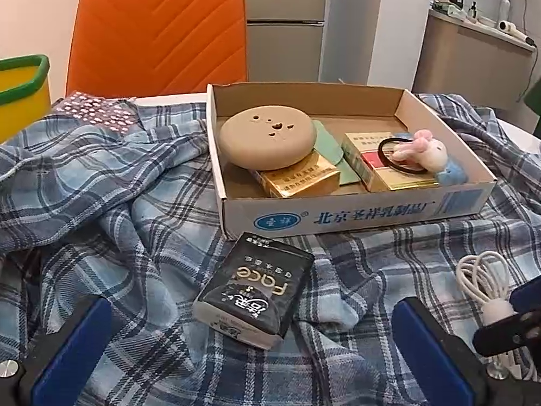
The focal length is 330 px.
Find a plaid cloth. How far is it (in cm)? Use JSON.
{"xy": [177, 399], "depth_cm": 14.1}
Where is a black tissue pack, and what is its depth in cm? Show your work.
Pixel: (250, 298)
Opposite edges: (214, 273), (295, 305)
Span in pixels = √((295 − 214)² + (305 − 273)²) = 87 px
Real span ≈ 4.6 cm
Distance = focal length × real span / span in pixels = 330 × 4.6 / 87 = 17.4 cm
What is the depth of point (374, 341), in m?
0.17
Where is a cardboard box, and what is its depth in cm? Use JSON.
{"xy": [343, 107], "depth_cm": 36.8}
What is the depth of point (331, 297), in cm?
18.2
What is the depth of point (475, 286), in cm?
18.8
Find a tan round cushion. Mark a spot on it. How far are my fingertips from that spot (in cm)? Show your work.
Where the fingertips would meet: at (249, 288), depth ≈ 13.1 cm
Tan round cushion: at (265, 136), depth ≈ 26.2 cm
Ahead = object depth − fingertip depth = 26.2 − 13.1 = 13.1 cm
Right of the fingertips ≈ 1.2 cm
Down from the fingertips ≈ -8.6 cm
Total distance = √(ahead² + right² + down²) = √(13.1² + 1.2² + (-8.6)²) = 15.7 cm
